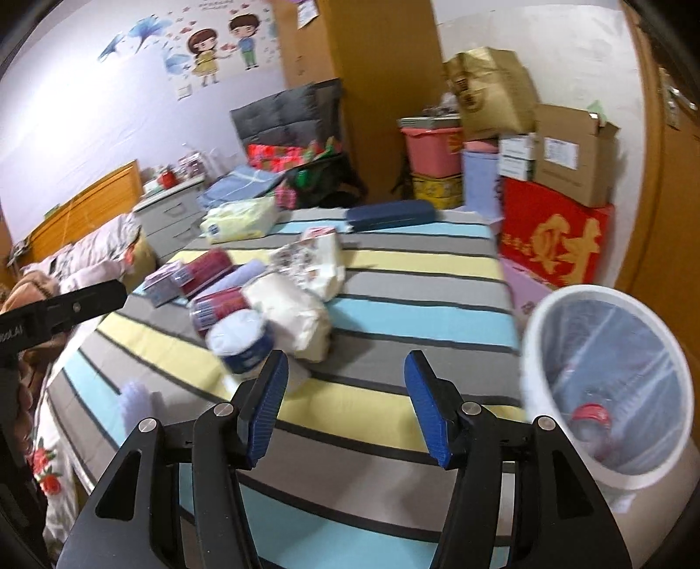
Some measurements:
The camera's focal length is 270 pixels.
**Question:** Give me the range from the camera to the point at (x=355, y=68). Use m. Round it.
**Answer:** 0.77 metres.

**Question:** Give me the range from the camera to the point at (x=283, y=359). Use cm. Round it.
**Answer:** 11 centimetres.

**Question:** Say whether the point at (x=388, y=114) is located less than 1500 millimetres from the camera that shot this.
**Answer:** Yes.

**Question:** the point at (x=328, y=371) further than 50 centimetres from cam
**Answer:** No.

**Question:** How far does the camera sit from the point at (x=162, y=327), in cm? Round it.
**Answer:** 30 centimetres.

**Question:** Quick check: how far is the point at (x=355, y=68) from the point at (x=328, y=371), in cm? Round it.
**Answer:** 108 centimetres.

